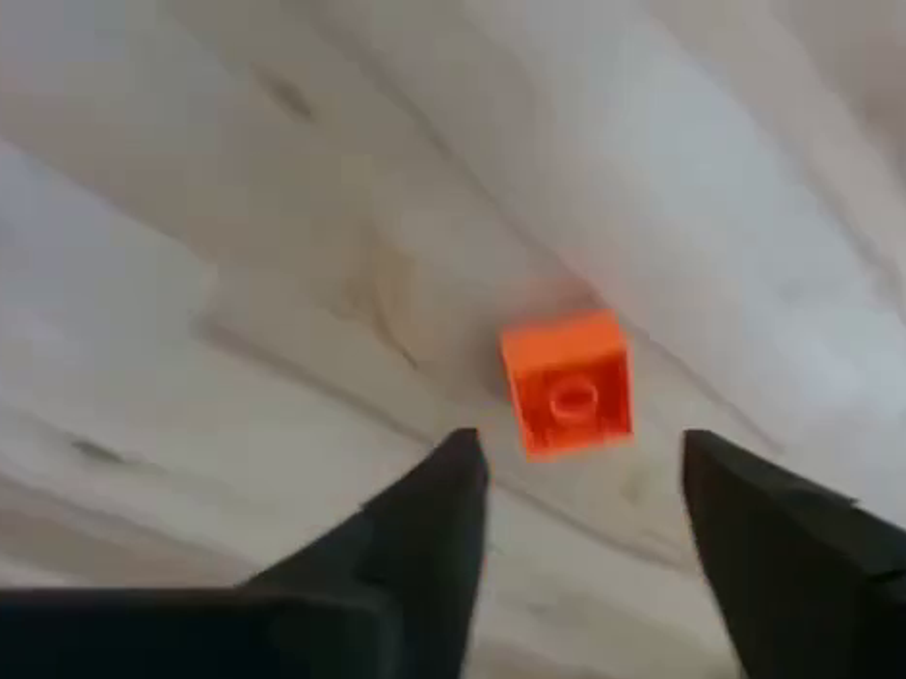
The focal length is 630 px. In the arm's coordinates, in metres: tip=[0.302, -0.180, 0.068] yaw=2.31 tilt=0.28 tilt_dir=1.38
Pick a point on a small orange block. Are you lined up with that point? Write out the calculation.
Small orange block: pixel (567, 384)
Spot straight below the gripper: (531, 267)
Offset right in the picture ≈ 0.007 m
Offset up in the picture ≈ -0.027 m
Picture right, in the arm's axes = (cos(yaw), sin(yaw)) = (cos(2.31), sin(2.31)) = (-0.674, 0.739)
Picture up, in the arm's axes = (-sin(yaw), cos(yaw)) = (-0.739, -0.674)
Move = offset right * picture right + offset up * picture up = 0.007 * (-0.674, 0.739) + (-0.027) * (-0.739, -0.674) = (0.015, 0.023) m
Target = tip + move = (0.302, -0.180) + (0.015, 0.023) = (0.317, -0.157) m
Distance to move = sqrt(0.015^2 + 0.023^2) = 0.027 m
Lined up (within 0.02 m)? 0.027 >= 0.02, so no
